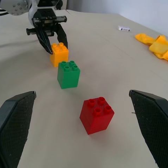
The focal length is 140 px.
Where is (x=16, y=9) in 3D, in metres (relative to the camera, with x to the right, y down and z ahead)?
(-0.159, -0.175, 0.315)

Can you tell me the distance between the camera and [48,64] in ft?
1.006

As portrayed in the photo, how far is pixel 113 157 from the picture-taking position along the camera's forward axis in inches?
6.88

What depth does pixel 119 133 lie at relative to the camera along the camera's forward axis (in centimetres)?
20.4

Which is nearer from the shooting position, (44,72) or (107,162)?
(107,162)

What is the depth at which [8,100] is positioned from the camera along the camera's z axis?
0.076 metres

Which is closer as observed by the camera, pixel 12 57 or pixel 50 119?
pixel 50 119

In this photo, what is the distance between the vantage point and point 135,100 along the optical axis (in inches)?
3.88

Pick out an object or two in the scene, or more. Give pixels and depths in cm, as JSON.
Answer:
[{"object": "red cube", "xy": [97, 115], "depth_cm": 17.5}]

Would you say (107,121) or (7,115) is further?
(107,121)

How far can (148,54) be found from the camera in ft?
1.541

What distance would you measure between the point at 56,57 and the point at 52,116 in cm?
13.8

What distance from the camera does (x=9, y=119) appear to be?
2.43 inches

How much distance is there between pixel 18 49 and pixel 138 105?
32.6 cm

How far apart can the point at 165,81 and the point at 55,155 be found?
31.1 centimetres

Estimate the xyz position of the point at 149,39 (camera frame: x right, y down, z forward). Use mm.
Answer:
(255, -173, 546)

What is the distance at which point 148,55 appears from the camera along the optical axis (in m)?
0.462

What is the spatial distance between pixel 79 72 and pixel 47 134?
11.8 cm
